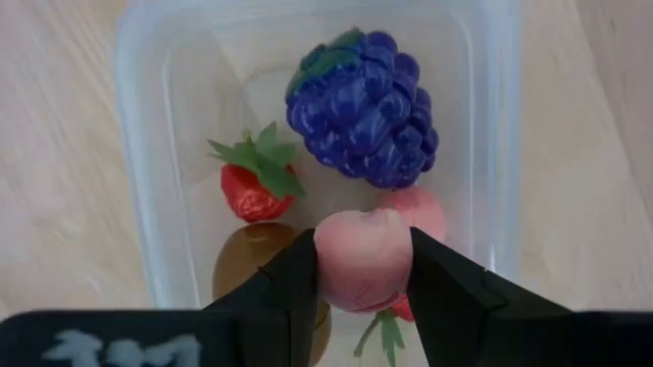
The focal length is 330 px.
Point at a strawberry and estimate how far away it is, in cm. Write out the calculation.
Pixel: (253, 185)
Edge pixels: (220, 185), (290, 166)
Span in the image = √((290 - 220)² + (185 - 166)²) = 73 px
Physical span ≈ 3.0 cm
Depth = focal length · physical span / span in the image = 330 · 3.0 / 73 = 13.6 cm
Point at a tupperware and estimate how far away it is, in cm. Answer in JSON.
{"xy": [144, 194], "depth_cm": 17.3}
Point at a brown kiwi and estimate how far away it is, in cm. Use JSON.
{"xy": [250, 255], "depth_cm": 13.0}
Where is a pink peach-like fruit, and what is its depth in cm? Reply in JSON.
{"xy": [362, 255], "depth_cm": 8.5}
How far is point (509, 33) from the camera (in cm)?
13.9
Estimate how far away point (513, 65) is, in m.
0.141
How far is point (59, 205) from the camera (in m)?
0.180
